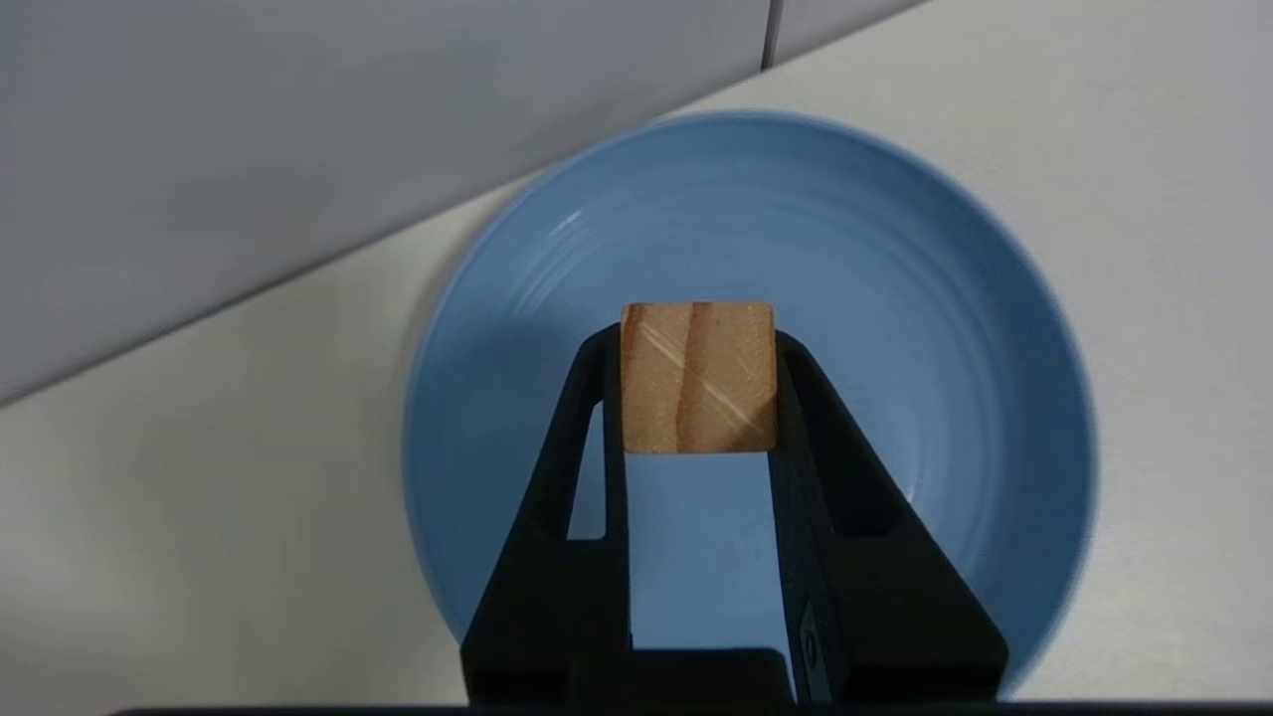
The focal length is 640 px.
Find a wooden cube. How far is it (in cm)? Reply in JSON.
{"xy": [699, 378], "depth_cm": 11.0}
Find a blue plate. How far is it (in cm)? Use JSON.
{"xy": [945, 327], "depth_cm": 20.2}
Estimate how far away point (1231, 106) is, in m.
0.214
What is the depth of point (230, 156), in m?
0.172
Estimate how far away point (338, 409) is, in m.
0.232
